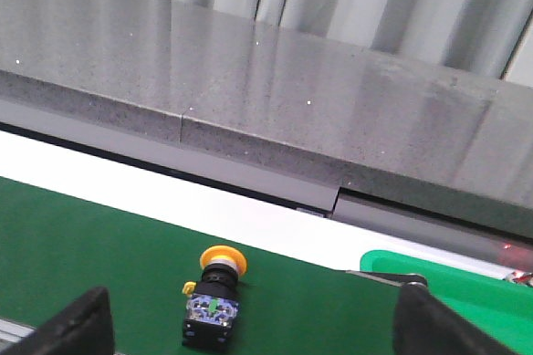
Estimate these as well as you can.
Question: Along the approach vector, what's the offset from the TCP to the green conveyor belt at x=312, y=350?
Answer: 180 millimetres.

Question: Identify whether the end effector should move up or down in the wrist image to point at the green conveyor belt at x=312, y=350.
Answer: Down.

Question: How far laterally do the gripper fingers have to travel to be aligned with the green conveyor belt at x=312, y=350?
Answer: Right 40 millimetres.

